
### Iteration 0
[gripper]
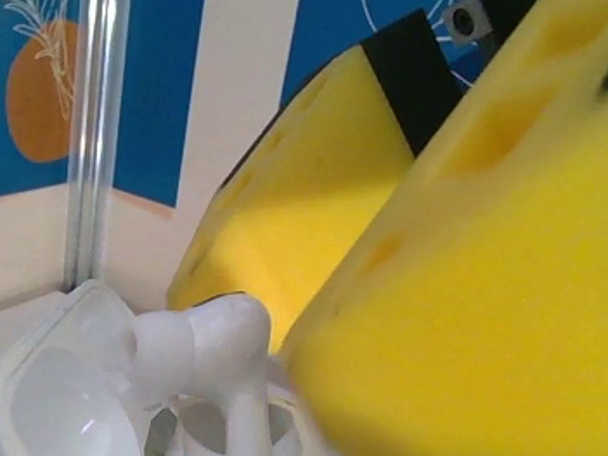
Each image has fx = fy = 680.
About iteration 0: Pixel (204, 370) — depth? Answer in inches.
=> 3.2 inches

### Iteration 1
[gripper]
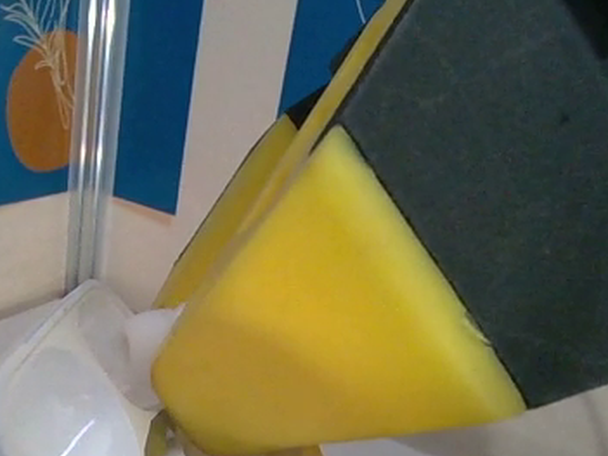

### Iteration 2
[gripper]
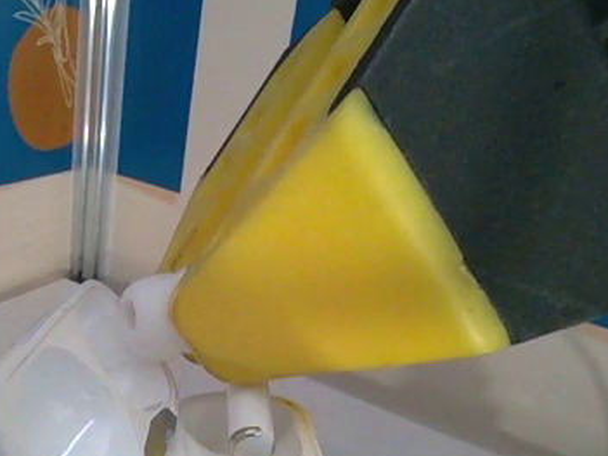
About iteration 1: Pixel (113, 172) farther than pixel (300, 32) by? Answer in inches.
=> 5.1 inches

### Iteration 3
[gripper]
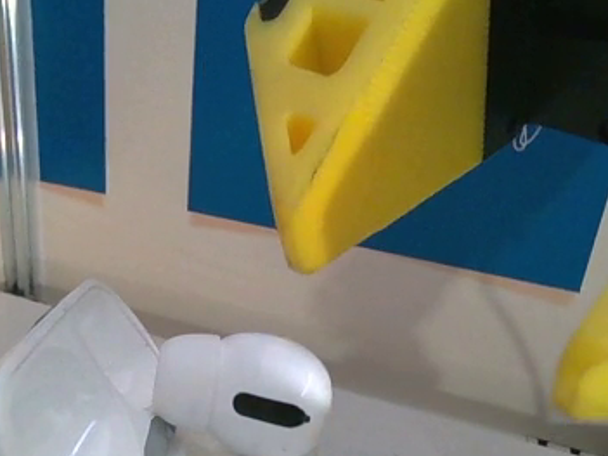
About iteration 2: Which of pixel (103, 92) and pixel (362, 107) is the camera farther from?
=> Pixel (103, 92)
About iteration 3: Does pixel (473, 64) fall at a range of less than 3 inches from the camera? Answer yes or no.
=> No

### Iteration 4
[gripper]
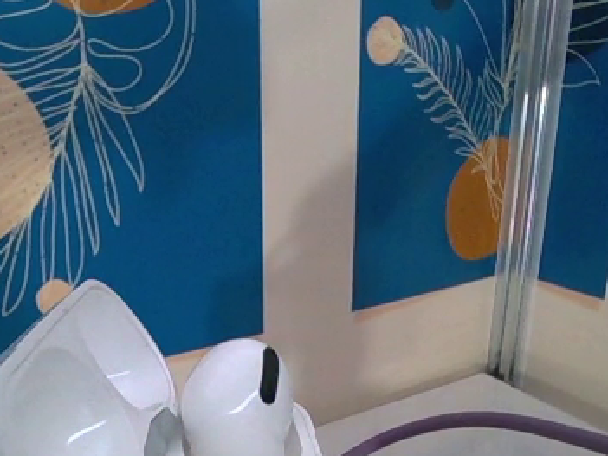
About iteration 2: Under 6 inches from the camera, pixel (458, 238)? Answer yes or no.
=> Yes
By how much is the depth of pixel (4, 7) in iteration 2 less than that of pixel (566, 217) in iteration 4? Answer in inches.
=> 9.2 inches
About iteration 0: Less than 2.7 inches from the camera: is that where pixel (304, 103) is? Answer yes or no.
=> No
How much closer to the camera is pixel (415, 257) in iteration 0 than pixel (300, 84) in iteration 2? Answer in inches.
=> 2.4 inches
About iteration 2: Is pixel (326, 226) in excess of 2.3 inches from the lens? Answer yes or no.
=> Yes
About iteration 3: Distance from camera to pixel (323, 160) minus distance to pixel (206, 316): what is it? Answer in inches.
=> -28.2 inches
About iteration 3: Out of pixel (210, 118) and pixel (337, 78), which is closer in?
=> Pixel (337, 78)
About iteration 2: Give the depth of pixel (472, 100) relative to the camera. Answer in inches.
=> 3.1 inches
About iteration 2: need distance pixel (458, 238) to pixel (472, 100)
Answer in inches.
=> 0.6 inches
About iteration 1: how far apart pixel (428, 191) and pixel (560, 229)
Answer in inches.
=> 0.6 inches
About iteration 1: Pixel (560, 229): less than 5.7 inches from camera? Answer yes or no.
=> Yes
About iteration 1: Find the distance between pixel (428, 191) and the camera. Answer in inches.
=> 2.7 inches
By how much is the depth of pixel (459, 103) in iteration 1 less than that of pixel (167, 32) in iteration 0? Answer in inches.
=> 28.1 inches
